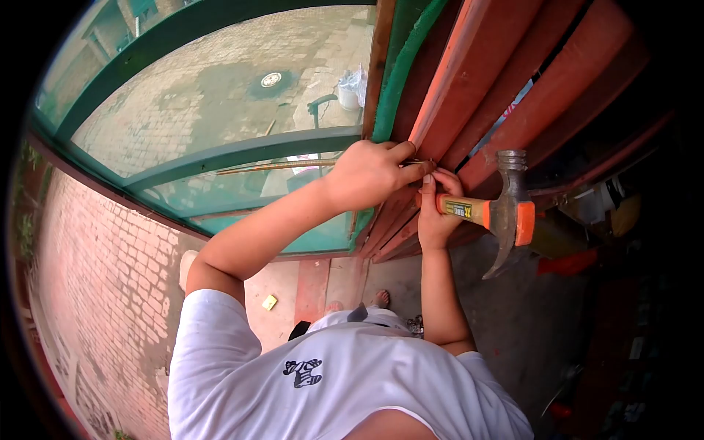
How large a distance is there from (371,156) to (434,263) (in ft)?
0.650

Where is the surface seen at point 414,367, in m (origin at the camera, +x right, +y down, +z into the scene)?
(0.068, 0.156, 0.211)

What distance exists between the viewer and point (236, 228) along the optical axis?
0.873 feet

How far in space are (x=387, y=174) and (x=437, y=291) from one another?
0.215 meters

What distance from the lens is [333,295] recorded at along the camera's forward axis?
1474 mm

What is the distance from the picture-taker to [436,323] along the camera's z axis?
0.338 metres

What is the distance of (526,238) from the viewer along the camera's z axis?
0.412ft

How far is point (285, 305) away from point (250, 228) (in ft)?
4.359

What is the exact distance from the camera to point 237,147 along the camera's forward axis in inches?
10.75

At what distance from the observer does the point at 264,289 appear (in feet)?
4.787

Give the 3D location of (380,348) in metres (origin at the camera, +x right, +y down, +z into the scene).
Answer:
(0.032, 0.145, 0.240)

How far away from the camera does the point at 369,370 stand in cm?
20.1

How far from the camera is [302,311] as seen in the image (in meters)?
1.389

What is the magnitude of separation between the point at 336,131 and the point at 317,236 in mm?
726

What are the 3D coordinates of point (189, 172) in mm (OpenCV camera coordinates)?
(-267, -90, 286)

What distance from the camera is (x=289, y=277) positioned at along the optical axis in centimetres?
148.7
